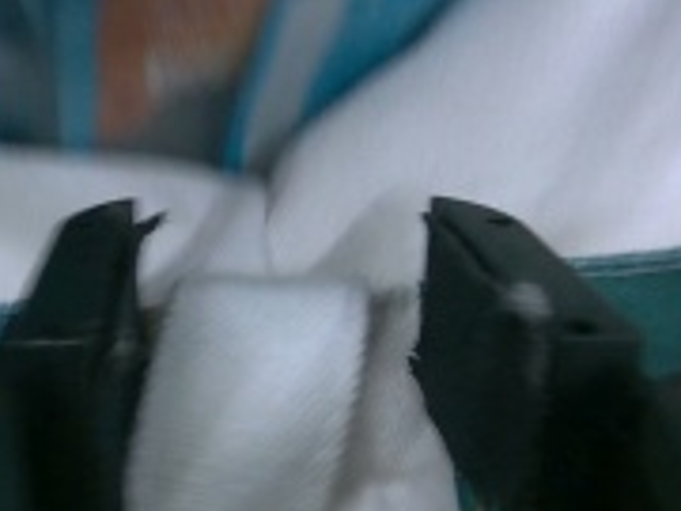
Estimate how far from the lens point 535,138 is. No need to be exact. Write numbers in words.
one hundred seventy-seven millimetres
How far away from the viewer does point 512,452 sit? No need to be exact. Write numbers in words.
eighty-one millimetres
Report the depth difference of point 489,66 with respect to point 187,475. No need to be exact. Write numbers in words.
eighty-two millimetres
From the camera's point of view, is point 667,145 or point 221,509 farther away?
point 667,145
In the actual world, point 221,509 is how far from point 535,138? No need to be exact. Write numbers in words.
one hundred thirteen millimetres
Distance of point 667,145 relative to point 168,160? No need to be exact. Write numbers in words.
one hundred ten millimetres
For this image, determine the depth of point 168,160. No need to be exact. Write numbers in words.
one hundred sixty-eight millimetres
